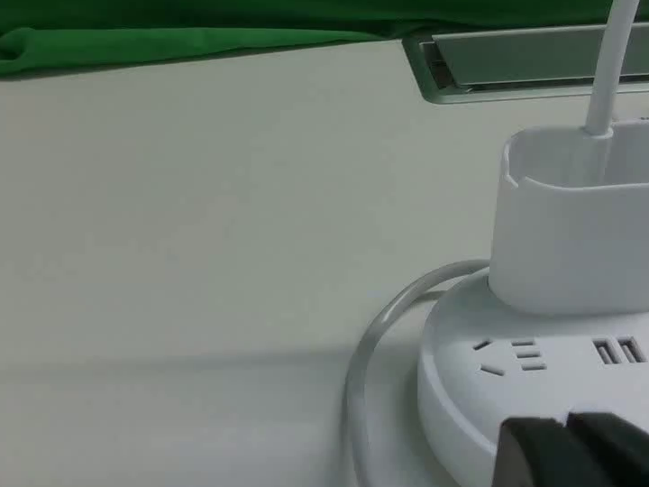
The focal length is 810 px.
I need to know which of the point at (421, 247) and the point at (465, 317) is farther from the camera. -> the point at (421, 247)
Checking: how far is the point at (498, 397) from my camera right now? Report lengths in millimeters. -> 279 mm
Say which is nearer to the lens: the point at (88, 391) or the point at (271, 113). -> the point at (88, 391)
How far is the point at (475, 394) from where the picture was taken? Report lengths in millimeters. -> 282 mm
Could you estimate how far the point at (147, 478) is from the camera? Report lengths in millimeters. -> 289 mm
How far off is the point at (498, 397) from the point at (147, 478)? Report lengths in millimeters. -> 127 mm
